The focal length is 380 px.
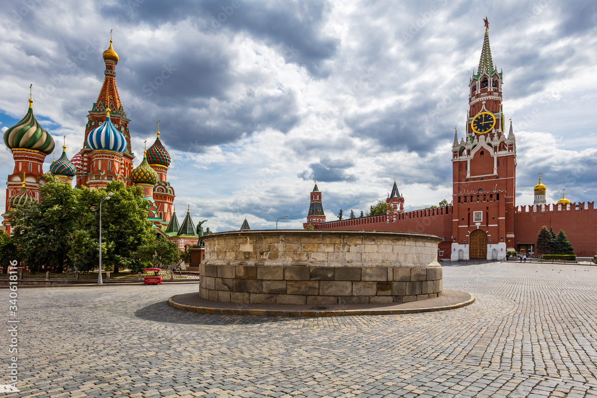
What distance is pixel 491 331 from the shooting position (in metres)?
7.53

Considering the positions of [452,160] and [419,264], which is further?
[452,160]

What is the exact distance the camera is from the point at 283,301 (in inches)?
411

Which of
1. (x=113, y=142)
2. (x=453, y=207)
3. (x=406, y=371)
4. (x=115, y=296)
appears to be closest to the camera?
(x=406, y=371)

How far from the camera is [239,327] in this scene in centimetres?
809

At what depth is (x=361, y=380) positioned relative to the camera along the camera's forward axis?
15.4ft

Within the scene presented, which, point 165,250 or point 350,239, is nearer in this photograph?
point 350,239

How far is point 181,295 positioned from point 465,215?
186 ft

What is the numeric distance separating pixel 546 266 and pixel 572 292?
27703 millimetres

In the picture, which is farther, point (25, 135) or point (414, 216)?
point (414, 216)

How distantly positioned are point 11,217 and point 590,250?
69.4 meters

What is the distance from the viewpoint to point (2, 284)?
22344 mm

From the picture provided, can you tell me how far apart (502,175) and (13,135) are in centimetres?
6855

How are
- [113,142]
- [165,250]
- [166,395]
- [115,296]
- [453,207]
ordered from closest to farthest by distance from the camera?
[166,395]
[115,296]
[165,250]
[113,142]
[453,207]

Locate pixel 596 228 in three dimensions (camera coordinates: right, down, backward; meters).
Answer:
(42.43, 4.16, -54.19)

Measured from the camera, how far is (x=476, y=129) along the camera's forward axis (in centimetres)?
6450

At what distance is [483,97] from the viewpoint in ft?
214

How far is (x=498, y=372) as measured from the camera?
500 cm

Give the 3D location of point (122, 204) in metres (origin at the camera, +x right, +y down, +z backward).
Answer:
(-13.48, 0.46, -29.11)

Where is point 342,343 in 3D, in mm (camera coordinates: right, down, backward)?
(762, 2518, -6609)

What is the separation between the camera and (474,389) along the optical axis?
440cm

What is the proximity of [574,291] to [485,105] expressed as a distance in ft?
189

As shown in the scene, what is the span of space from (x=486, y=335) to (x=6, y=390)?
743 cm
